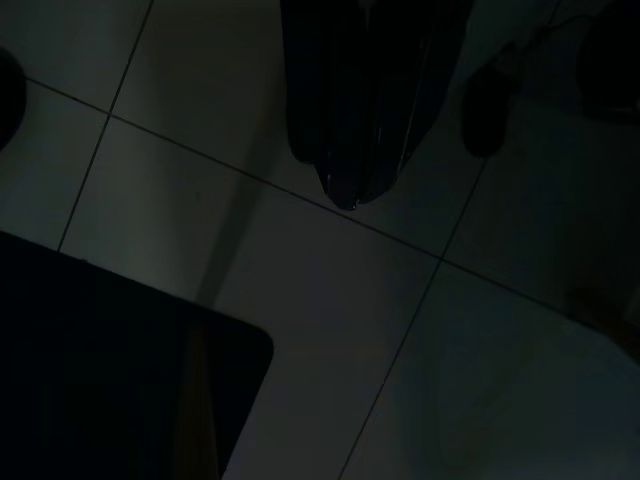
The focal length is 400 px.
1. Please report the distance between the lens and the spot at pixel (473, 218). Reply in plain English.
The camera sees the spot at pixel (473, 218) at a depth of 25.7 in.
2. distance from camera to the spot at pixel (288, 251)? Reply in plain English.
From the look of it, the spot at pixel (288, 251) is 25.4 in from the camera.
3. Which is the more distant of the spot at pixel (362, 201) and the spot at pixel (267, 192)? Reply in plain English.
Measured from the camera, the farther of the spot at pixel (362, 201) and the spot at pixel (267, 192) is the spot at pixel (267, 192).
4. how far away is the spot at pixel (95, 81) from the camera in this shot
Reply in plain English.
The camera sees the spot at pixel (95, 81) at a depth of 23.2 in.
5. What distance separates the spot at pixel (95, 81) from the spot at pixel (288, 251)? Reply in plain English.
The vector from the spot at pixel (95, 81) to the spot at pixel (288, 251) has a length of 15.2 in.
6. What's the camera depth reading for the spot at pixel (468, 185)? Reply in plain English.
Relative to the camera, the spot at pixel (468, 185) sits at a depth of 25.3 in.
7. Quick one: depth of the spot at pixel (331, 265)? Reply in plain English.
The estimated depth of the spot at pixel (331, 265) from the camera is 25.7 in.
